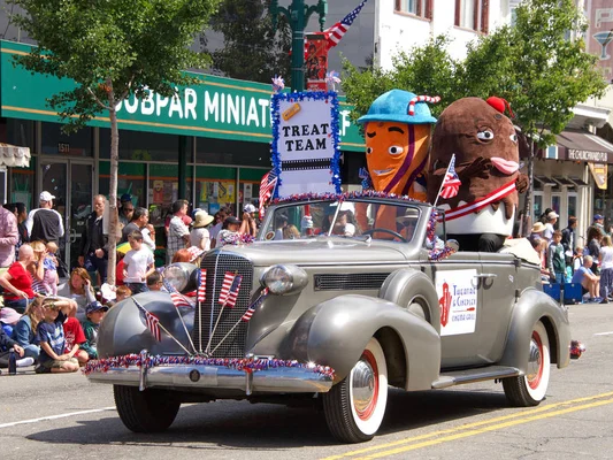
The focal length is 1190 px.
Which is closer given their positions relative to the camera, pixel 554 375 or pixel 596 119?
pixel 554 375

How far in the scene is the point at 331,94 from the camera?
48.4 feet

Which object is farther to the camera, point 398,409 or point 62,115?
point 62,115

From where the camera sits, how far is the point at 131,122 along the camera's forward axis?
875 inches

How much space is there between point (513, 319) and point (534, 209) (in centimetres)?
2863

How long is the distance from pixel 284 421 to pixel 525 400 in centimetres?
231

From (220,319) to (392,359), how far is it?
4.36ft

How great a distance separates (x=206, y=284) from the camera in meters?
8.59

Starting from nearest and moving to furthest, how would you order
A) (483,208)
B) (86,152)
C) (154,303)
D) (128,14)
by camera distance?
(154,303)
(483,208)
(128,14)
(86,152)

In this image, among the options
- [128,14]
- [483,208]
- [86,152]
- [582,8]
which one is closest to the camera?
[483,208]

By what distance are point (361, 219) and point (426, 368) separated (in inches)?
63.6

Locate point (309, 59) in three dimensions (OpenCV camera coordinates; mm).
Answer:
(77, -3784, 26423)

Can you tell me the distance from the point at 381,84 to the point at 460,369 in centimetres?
1710

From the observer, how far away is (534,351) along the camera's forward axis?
35.4 ft

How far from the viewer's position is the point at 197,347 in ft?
28.1

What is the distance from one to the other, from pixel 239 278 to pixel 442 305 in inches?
77.5

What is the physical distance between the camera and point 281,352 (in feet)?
27.1

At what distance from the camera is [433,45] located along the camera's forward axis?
1078 inches

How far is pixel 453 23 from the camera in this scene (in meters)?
34.7

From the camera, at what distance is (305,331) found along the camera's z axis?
8.21 metres

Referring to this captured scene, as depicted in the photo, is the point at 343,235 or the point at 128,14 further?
the point at 128,14

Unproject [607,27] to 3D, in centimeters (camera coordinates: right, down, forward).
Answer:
(998, -672, 3938)

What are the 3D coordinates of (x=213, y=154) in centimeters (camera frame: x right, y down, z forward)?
(-211, -171, 2711)
